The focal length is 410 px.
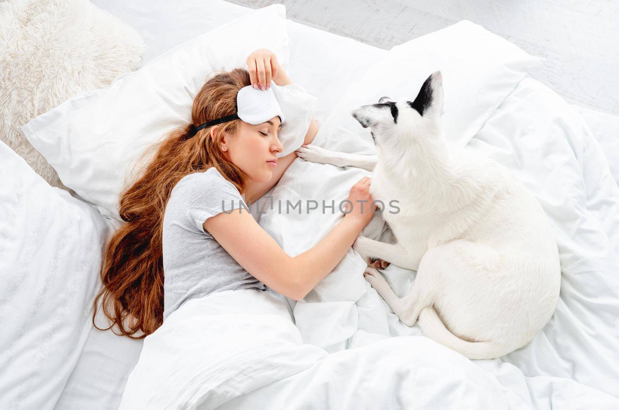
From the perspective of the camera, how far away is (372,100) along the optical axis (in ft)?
4.97

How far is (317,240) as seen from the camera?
1346 mm

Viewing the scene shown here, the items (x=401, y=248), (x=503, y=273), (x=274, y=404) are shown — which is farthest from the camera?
(x=401, y=248)

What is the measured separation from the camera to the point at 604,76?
2371mm

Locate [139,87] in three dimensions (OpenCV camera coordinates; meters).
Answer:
(-0.64, -0.45, 1.54)

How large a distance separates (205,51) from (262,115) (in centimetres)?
51

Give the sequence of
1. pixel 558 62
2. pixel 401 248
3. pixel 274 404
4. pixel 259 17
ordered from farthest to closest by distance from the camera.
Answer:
pixel 558 62 > pixel 259 17 > pixel 401 248 > pixel 274 404

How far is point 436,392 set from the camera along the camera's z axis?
88 cm

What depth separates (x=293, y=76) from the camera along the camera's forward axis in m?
1.76

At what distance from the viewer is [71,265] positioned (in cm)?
128

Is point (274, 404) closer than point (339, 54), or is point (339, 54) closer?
point (274, 404)

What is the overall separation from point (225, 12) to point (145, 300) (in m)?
1.42

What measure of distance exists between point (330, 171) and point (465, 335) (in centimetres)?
68

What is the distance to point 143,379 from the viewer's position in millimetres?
1040

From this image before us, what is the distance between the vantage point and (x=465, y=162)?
47.9 inches

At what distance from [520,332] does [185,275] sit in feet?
3.20

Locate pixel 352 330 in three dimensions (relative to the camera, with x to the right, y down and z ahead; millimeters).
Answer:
(126, 371, 1195)

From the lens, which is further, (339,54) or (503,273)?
(339,54)

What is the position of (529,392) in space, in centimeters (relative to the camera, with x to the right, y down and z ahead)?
(59, 50, 108)

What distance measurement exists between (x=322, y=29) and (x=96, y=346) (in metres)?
2.20

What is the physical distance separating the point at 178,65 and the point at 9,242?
87 centimetres

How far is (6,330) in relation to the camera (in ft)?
3.55

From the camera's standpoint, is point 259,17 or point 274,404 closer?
point 274,404
